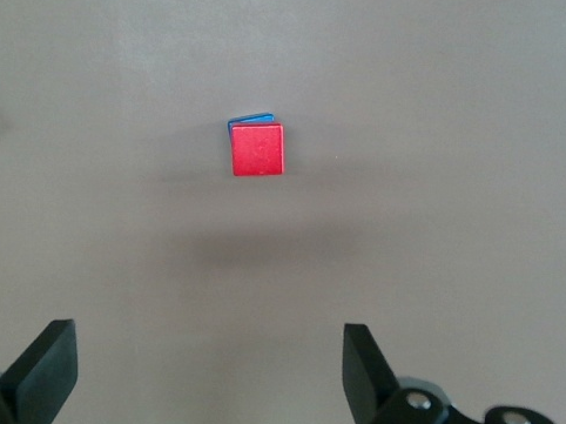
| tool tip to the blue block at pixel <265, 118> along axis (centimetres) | 32.8 |
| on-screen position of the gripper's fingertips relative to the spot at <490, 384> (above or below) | above |
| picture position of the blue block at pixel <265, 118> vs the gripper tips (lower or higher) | higher |
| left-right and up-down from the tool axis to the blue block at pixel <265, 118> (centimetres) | right: 3.7; up: 7.5 |
